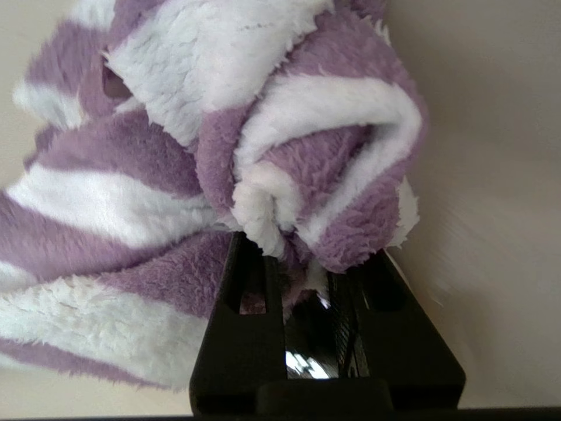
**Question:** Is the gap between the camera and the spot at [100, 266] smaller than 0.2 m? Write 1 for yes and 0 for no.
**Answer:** 1

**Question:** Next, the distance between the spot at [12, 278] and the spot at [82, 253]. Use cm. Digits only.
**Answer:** 4.0

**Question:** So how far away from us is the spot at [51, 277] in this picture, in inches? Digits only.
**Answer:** 5.9

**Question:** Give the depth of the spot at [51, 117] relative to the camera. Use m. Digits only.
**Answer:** 0.153

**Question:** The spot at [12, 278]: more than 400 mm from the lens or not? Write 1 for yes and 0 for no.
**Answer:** 0

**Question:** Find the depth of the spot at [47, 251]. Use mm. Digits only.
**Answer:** 150

